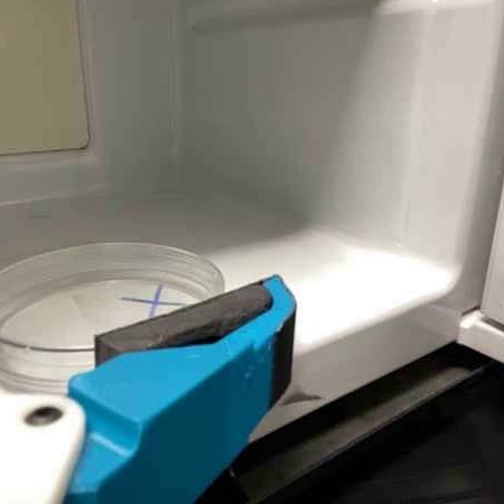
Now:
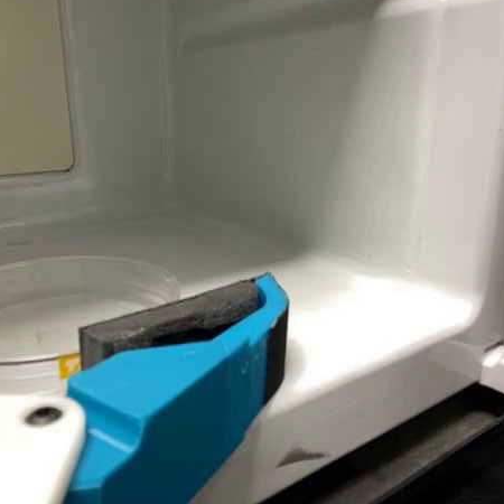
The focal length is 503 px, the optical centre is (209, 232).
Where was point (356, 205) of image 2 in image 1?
[353, 185]
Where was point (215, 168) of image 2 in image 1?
[222, 147]
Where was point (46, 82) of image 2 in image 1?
[63, 64]
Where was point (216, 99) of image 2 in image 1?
[224, 81]
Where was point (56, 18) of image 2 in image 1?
[73, 2]
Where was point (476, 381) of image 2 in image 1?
[453, 340]
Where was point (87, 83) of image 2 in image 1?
[102, 64]
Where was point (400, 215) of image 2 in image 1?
[391, 194]
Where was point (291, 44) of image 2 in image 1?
[296, 33]
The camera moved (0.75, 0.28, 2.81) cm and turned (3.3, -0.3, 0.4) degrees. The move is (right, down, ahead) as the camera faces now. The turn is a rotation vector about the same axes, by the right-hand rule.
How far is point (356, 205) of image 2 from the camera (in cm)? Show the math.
Match in image 1: (353, 185)
Lens distortion: small
With the camera's turn undone = (353, 185) rotated by (-3.3, 0.3, -0.4) degrees = (355, 213)
Parallax in y = 213 - 205 = 8 px, too small to triangulate
Estimated depth ~ 25.6 cm
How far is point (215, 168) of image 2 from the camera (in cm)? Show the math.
Match in image 1: (222, 147)
Lens distortion: small
With the camera's turn undone = (222, 147) rotated by (-3.3, 0.3, -0.4) degrees = (224, 176)
Parallax in x = 224 - 215 = 9 px, too small to triangulate
Estimated depth ~ 36.9 cm
